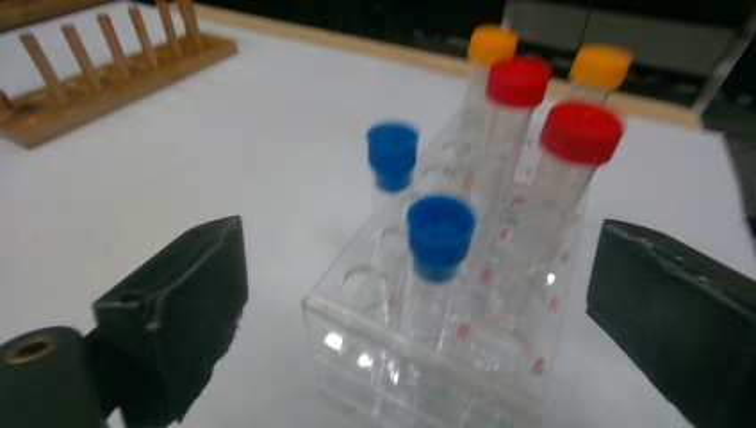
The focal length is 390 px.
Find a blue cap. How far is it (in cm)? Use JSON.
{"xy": [393, 136], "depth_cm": 11.9}
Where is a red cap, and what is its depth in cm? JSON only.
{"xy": [582, 132], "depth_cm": 10.4}
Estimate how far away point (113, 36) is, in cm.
34.1
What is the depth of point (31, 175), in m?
0.29
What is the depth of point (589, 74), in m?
0.16
